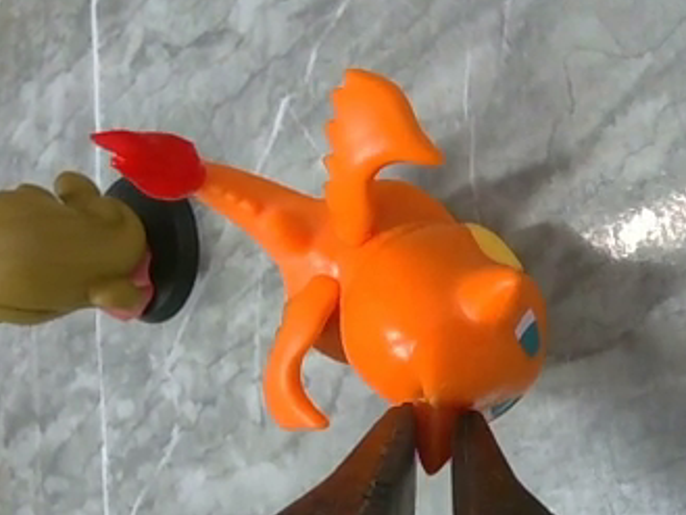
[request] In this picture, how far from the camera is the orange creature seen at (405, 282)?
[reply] 0.146 m.
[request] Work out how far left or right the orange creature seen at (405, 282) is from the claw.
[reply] Left: 0.005 m.
